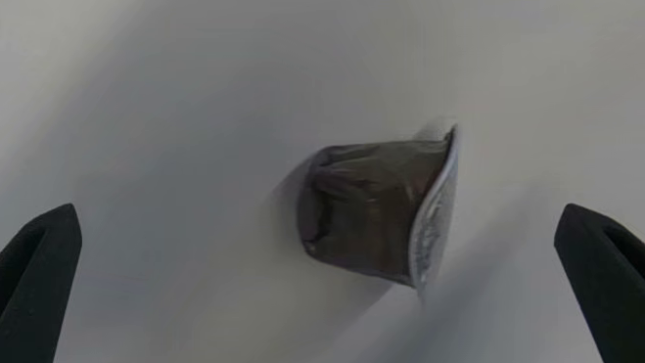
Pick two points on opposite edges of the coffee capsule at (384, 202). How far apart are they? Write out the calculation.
Actual size: about 3.0 cm
Endpoints: (297, 189), (452, 212)
Apparent size = sqrt((452 - 297)^2 + (212 - 189)^2) = 157 px
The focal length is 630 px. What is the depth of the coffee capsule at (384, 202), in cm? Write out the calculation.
Distance from the camera = focal length * actual size / apparent size = 630 * 3.0 / 157 = 12.0 cm
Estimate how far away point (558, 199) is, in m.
0.145
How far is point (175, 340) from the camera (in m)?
0.152
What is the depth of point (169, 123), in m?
0.131
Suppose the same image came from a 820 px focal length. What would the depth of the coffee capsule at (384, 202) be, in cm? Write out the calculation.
Distance from the camera = focal length * actual size / apparent size = 820 * 3.0 / 157 = 15.7 cm
